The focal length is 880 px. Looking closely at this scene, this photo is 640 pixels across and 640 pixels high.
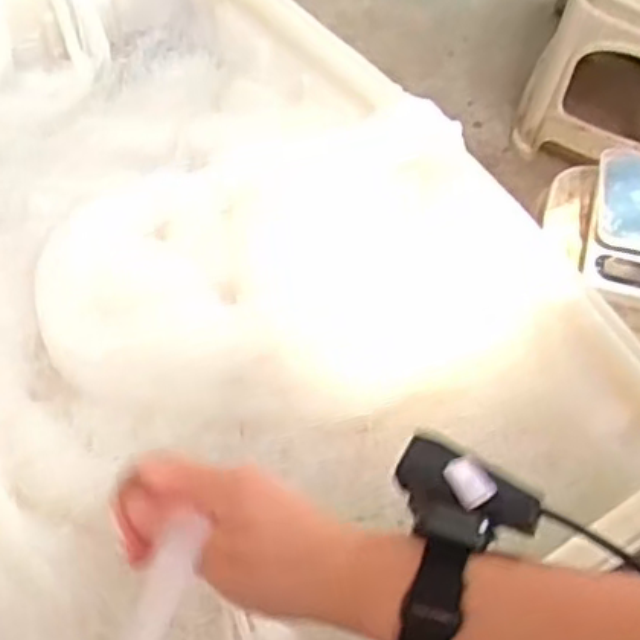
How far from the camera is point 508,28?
1.436 meters

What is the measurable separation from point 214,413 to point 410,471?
9.02 inches

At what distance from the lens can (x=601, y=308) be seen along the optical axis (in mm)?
599

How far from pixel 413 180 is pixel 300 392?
194 mm

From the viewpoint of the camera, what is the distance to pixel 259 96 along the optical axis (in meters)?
0.800

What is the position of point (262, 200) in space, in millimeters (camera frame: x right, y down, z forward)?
(-43, -91, 689)

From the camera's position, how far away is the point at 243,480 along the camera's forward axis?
412 mm

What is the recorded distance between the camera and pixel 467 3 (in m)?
1.494

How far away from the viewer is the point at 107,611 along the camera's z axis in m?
0.530

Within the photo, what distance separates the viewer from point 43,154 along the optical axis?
0.740 meters

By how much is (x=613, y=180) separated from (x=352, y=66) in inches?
12.00

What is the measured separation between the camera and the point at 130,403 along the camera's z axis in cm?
60.5

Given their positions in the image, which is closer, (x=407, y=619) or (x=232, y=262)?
(x=407, y=619)

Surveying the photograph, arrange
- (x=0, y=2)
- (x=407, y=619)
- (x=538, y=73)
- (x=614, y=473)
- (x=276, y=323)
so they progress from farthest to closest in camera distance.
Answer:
(x=538, y=73)
(x=0, y=2)
(x=276, y=323)
(x=614, y=473)
(x=407, y=619)

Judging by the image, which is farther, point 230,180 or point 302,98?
point 302,98

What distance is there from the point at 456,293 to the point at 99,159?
312 millimetres

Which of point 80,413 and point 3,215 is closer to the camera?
point 80,413

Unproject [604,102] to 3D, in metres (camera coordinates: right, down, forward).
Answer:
(0.463, -0.352, 1.442)

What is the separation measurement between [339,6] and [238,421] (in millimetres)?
1113

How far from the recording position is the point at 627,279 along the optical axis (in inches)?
32.89

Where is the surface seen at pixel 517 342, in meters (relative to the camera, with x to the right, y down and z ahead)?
(0.140, 0.016, 0.618)

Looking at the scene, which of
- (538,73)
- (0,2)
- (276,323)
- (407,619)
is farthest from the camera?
(538,73)

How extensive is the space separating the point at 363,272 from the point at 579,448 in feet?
0.674
